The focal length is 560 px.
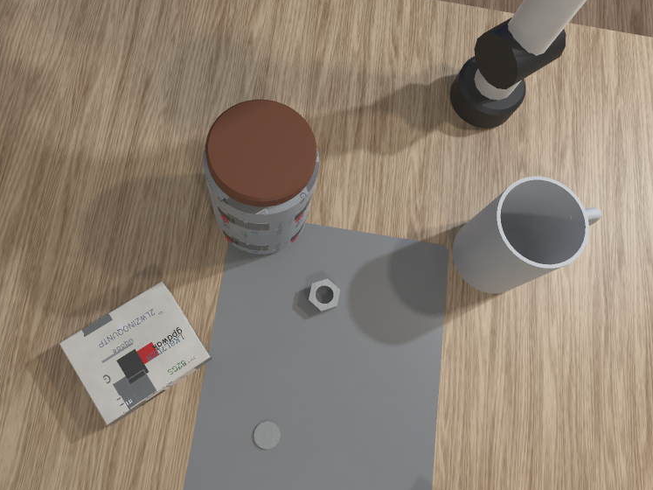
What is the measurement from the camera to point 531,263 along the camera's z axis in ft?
1.404

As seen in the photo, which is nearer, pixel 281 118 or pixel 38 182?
pixel 281 118

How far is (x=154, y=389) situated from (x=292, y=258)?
16.2 centimetres

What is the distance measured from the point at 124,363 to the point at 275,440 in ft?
0.455

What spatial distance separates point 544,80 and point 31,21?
1.712ft

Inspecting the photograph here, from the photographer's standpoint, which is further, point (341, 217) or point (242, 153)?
point (341, 217)

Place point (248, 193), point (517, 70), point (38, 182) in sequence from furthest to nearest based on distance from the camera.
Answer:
1. point (38, 182)
2. point (517, 70)
3. point (248, 193)

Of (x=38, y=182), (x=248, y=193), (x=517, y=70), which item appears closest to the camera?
(x=248, y=193)

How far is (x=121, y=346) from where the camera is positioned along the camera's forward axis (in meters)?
0.449

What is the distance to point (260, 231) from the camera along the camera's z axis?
0.439 meters

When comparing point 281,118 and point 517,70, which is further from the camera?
point 517,70

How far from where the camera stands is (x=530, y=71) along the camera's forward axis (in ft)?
1.588

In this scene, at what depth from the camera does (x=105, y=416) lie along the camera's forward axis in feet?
1.425

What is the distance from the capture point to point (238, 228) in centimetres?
44.4

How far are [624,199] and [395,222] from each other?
24.0cm

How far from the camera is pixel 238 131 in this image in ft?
1.286

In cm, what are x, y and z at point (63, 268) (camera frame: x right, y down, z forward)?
(-22.9, 2.0, 49.0)

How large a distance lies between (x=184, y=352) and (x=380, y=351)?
0.169m

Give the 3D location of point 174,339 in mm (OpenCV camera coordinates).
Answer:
(-123, 77, 456)

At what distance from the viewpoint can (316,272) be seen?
0.514m

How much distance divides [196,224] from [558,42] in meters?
0.354

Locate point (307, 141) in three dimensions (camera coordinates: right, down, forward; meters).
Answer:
(-0.014, -0.073, 0.396)

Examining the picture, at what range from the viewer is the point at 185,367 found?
0.451 meters
